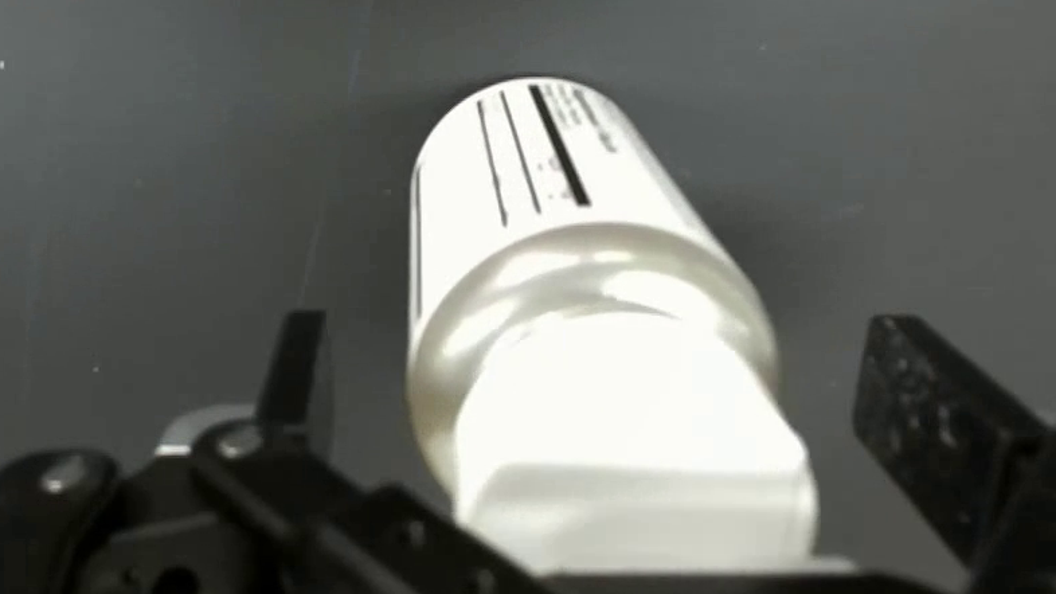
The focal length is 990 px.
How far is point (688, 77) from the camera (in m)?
0.199
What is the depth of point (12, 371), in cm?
22.4
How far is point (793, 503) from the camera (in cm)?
10.4
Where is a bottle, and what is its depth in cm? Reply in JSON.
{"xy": [611, 449], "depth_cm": 10.6}
